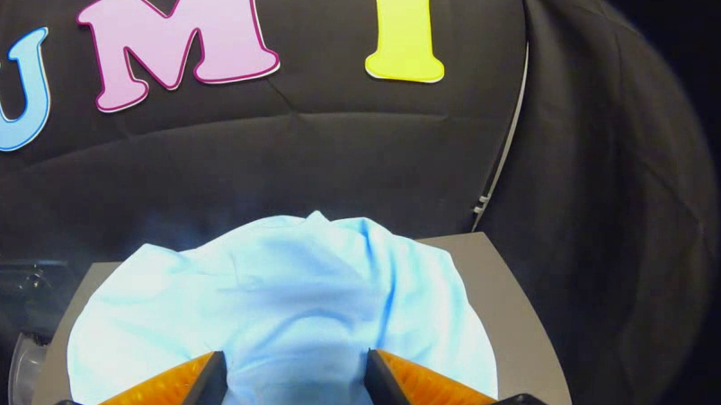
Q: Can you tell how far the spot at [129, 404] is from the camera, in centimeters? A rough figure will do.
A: around 6 cm
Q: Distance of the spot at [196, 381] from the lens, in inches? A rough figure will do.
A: around 4 in
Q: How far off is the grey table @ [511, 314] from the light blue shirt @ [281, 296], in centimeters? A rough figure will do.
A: around 16 cm
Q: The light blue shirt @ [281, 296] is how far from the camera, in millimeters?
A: around 171 mm
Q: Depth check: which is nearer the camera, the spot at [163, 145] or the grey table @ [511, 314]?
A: the grey table @ [511, 314]
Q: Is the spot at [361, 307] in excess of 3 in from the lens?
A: yes
